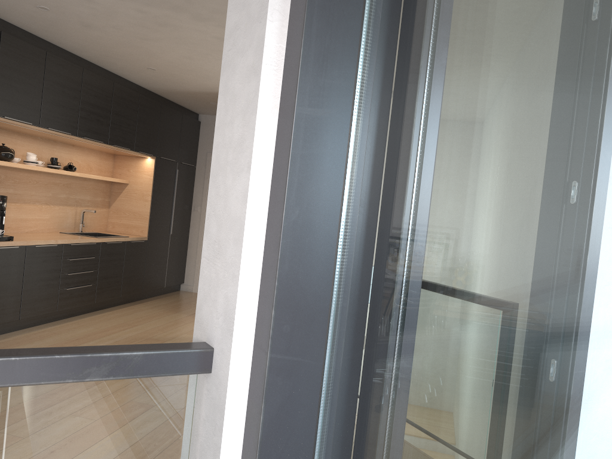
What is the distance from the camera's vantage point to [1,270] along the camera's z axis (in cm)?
461

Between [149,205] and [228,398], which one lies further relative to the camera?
[149,205]

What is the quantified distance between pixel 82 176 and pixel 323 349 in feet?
18.7

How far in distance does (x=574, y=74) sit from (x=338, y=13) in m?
0.47

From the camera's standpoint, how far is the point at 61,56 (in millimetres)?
5083

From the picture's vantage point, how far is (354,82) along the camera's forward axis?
985 millimetres

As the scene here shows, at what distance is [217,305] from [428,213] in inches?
18.2

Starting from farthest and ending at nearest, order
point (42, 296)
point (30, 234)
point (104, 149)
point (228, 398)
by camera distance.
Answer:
point (104, 149), point (30, 234), point (42, 296), point (228, 398)

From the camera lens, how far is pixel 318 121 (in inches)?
37.4

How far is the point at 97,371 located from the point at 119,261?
5.75m

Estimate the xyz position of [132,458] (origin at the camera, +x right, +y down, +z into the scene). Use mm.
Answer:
(-324, 427, 990)

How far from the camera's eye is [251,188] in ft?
3.14

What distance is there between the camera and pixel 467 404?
714 millimetres

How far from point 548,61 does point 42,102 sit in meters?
5.09

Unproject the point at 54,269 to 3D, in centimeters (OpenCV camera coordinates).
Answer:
(-250, 40, 526)

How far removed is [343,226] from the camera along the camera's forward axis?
0.99 metres

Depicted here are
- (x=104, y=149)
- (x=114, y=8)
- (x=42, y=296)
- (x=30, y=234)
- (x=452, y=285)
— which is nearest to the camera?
(x=452, y=285)

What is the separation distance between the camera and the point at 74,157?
624 centimetres

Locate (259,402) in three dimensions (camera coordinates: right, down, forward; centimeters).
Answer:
(-8, 31, 95)

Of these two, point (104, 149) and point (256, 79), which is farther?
point (104, 149)

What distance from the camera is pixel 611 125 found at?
1.90 feet

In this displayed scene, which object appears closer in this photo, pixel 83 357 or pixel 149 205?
pixel 83 357

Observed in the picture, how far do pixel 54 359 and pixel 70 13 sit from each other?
3.92m
